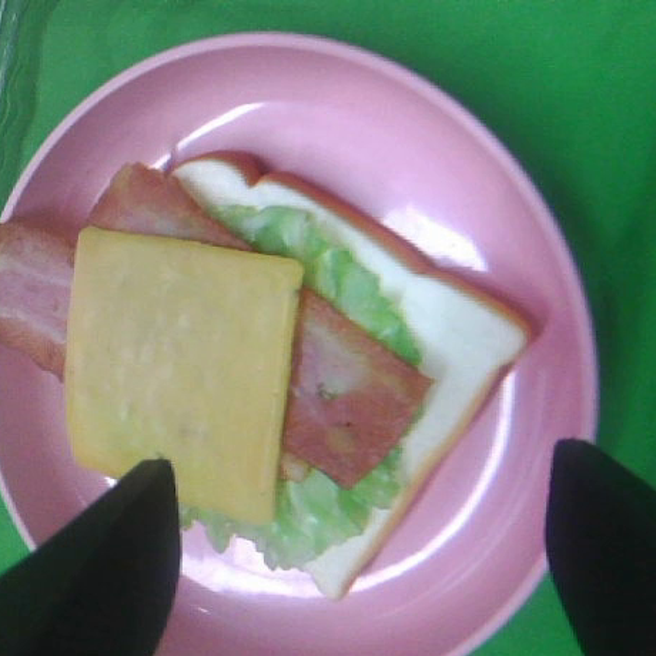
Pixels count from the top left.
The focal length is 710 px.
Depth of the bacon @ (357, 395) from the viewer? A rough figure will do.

The bacon @ (357, 395) appears at a camera distance of 216 mm.

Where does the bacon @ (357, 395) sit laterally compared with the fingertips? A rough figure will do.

Seen from the wrist camera, the bacon @ (357, 395) is offset from the fingertips by 4 mm to the right.

